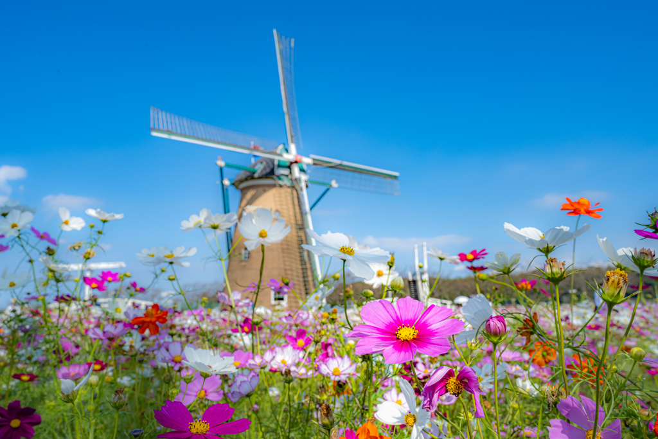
Input: Next: overall length of the magenta cosmos flower located at (x=405, y=330). [inches] Format: JSON
Output: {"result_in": 3.0}
Input: From the camera, how far is the magenta cosmos flower located at (x=405, y=330) in inches? Format: JSON
Output: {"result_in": 11.9}
Input: Give me the longest visible dimension of the white cosmos flower located at (x=544, y=237). [inches] Format: JSON
Output: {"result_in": 2.7}
